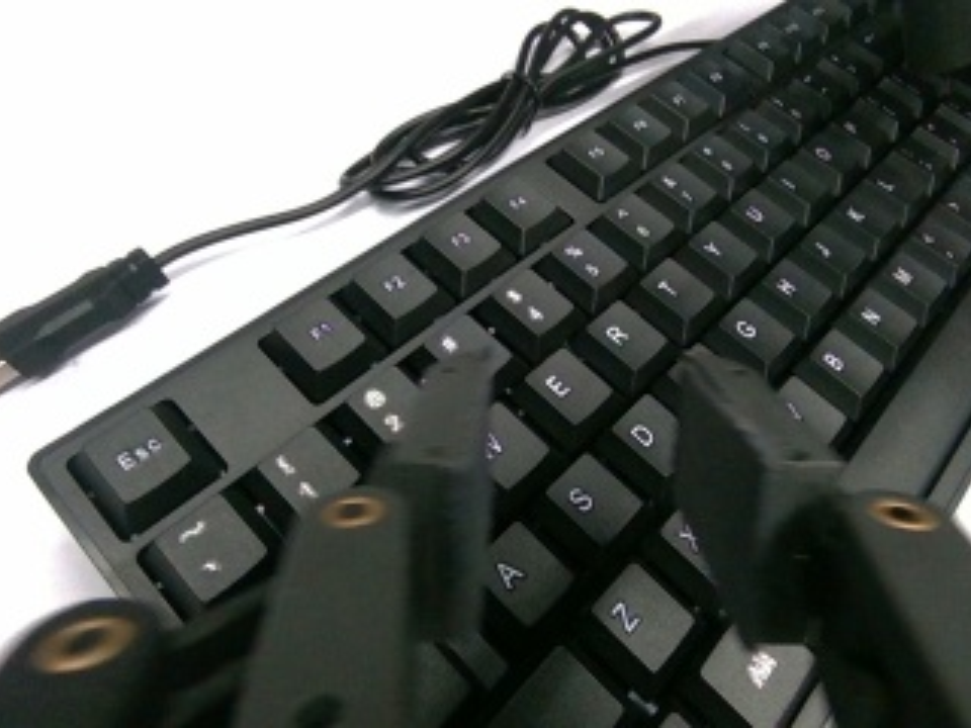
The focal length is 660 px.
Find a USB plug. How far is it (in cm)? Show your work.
Location: (71, 320)
Endpoints: (38, 303), (67, 357)
Span in the image = √((67 − 38)² + (357 − 303)²) = 61 px
Physical span ≈ 1.3 cm
Depth = focal length × physical span ÷ span in the image = 660 × 1.3 ÷ 61 = 14.1 cm
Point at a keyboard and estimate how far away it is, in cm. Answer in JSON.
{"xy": [820, 213], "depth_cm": 17.9}
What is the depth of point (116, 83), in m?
0.193
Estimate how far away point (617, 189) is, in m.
0.170
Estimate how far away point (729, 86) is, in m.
0.196
